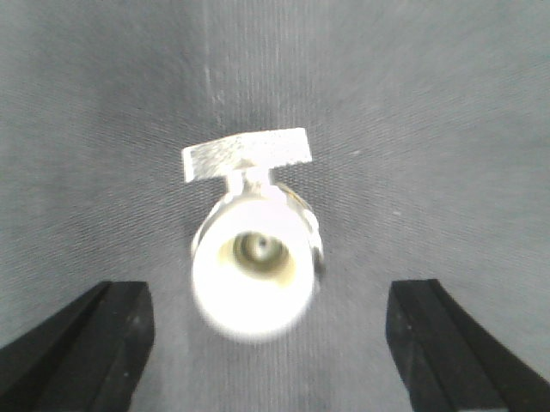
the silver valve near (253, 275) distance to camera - 14.6 cm
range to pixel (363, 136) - 20.6 cm
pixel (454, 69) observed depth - 20.0 cm
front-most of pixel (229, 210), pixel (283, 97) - pixel (229, 210)
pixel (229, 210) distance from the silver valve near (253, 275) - 2.9 cm
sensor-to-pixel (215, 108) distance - 21.0 cm
